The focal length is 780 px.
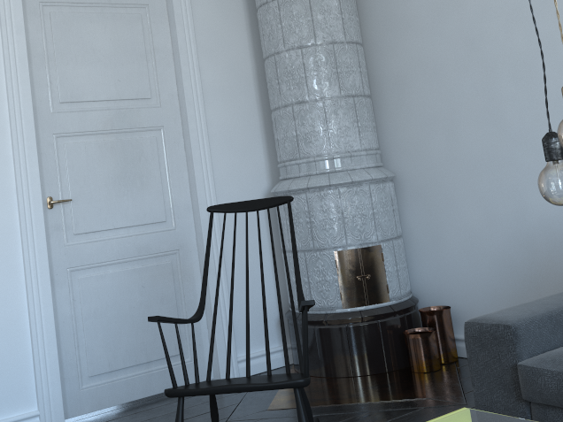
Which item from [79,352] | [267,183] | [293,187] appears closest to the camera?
[79,352]

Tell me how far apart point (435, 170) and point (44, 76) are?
87.9 inches

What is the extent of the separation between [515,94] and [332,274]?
136 cm

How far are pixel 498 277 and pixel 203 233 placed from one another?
1.61m

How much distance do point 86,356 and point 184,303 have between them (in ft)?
2.09

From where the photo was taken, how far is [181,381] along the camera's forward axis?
4.48m

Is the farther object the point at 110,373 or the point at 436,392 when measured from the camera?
the point at 110,373

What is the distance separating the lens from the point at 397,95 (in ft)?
15.2

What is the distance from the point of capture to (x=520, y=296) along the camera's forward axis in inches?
164

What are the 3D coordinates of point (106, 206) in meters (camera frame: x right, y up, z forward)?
(-0.96, 0.02, 4.27)

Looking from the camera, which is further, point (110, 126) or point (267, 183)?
point (267, 183)

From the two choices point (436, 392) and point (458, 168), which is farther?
point (458, 168)

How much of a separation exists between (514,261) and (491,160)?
522 mm

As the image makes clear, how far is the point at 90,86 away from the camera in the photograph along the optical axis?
4245mm

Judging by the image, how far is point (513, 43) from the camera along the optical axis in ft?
12.9

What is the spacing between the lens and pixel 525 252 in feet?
13.4

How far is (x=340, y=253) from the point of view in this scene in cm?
437

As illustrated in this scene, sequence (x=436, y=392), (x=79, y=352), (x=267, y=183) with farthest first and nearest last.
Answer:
(x=267, y=183), (x=79, y=352), (x=436, y=392)

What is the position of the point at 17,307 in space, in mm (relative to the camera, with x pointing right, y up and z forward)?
(-1319, -482, 3907)

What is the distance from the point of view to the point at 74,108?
165 inches

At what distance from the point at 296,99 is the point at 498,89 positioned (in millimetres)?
1095

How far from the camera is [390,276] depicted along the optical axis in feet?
14.6

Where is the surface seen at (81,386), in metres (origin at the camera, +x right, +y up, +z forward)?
(-1.04, -0.90, 4.15)
